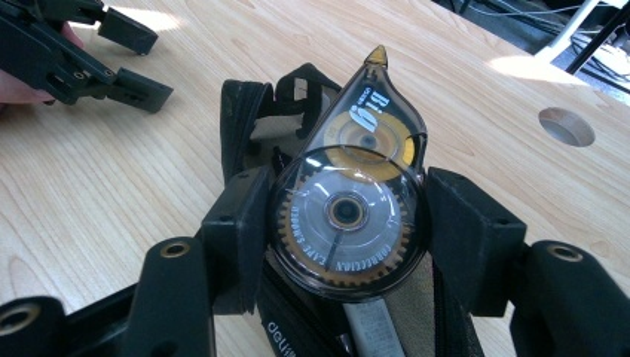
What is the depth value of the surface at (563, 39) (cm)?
I'd say 147.5 centimeters.
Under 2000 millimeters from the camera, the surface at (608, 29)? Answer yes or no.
Yes.
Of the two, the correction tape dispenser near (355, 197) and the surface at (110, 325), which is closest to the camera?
the surface at (110, 325)
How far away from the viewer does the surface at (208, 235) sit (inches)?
Close to 2.8 inches.
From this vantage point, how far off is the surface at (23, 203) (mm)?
Approximately 201 millimeters.
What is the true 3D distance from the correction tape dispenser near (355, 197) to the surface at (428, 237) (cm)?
It comes to 2.4 centimeters.
